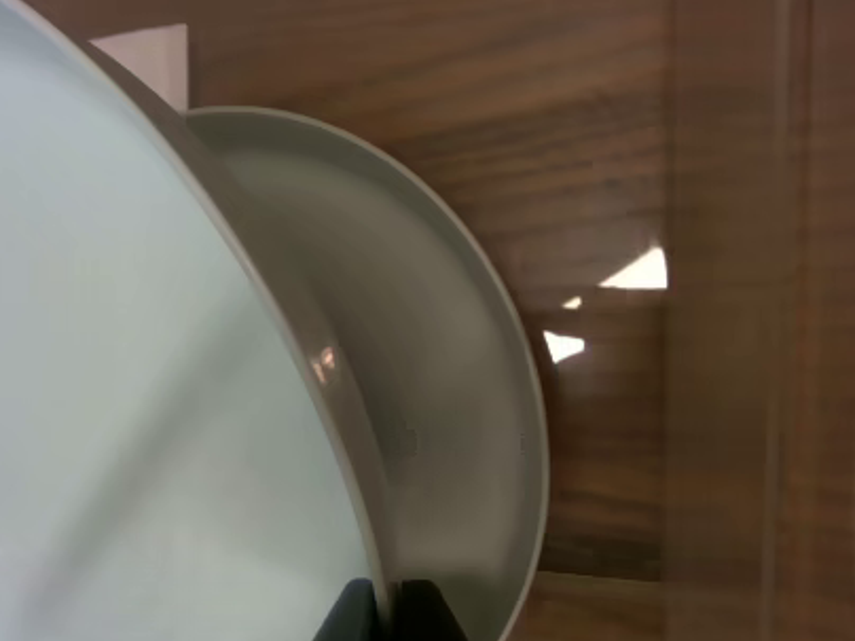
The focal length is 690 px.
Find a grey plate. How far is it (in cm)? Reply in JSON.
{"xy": [396, 269], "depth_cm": 19.3}
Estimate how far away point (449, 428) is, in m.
0.191
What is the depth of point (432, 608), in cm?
8.2
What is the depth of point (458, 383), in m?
0.190
